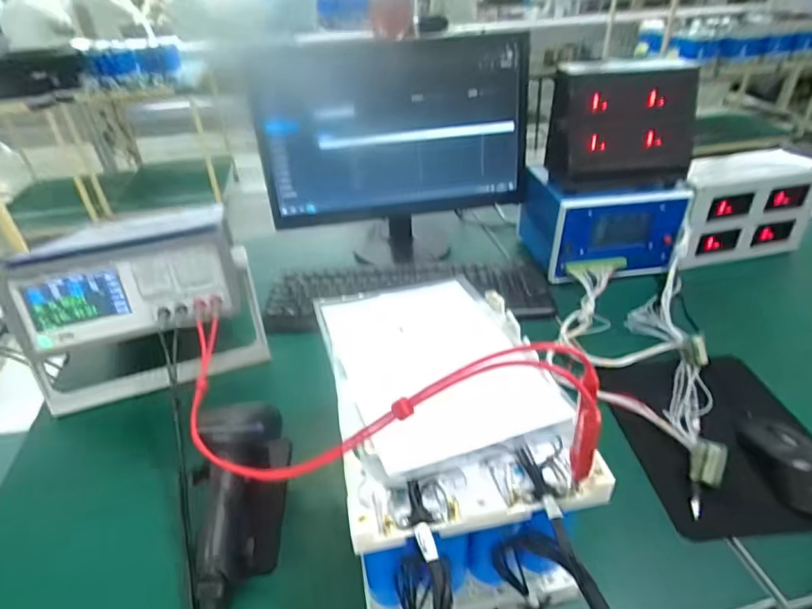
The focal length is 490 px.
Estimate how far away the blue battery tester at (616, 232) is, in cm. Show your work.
Endpoints: (519, 210), (688, 209)
Physical size ≈ 27.9 cm
Size in pixels = √((688 − 519)² + (210 − 209)²) = 169 px
Distance = focal length × physical size ÷ size in pixels = 490 × 27.9 ÷ 169 = 80.9 cm
